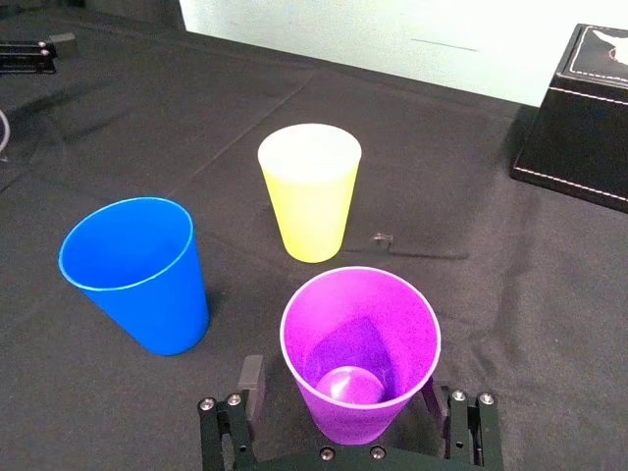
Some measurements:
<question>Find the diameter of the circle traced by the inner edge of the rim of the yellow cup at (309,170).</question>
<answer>57 mm</answer>
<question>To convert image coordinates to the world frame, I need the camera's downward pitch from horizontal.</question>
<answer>46°</answer>
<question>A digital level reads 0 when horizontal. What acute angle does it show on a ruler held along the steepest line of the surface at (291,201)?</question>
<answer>81°</answer>
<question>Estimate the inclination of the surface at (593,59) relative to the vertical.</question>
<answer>89°</answer>
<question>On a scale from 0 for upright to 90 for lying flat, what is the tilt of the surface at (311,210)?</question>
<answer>9°</answer>
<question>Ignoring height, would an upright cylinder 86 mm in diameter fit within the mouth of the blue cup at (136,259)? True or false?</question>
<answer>false</answer>
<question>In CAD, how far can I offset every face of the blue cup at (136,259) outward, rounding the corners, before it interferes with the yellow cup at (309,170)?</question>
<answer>49 mm</answer>
